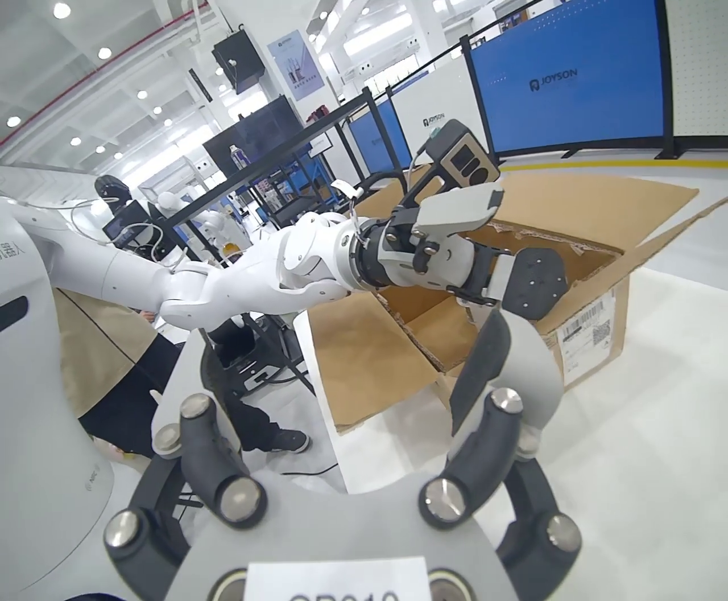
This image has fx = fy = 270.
In this image, the depth of the box near column 591, row 330 is roughly 31 centimetres.
The photo places pixel column 582, row 378 at a depth of 35 centimetres.
The z-distance from the camera to pixel column 656, row 310 is 37 centimetres.
Between pixel column 656, row 310 and the box near column 591, row 330, the distance is 17 centimetres.
Pixel column 559, row 419 sits 34 centimetres from the camera.
